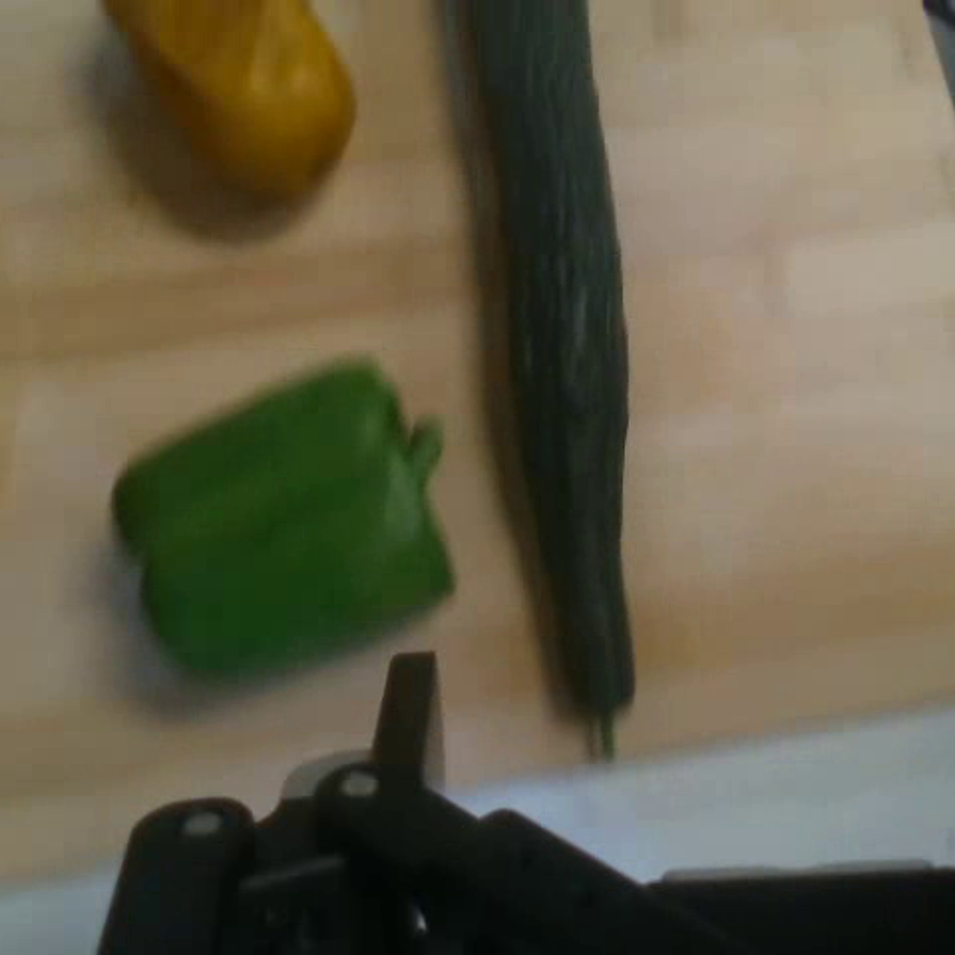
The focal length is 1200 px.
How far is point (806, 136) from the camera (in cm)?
38.3
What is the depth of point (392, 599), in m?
0.309
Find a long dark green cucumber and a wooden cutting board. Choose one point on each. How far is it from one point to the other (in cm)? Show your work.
Long dark green cucumber: at (532, 44), depth ≈ 35.1 cm
Wooden cutting board: at (846, 492), depth ≈ 36.1 cm
Offset in the image plane ≈ 16.1 cm
Depth offset = 36.1 − 35.1 = 1.0 cm
Total distance = √(offset in the image plane² + depth offset²) = √(16.1² + 1.0²) = 16.1 cm
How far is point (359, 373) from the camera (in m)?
0.318
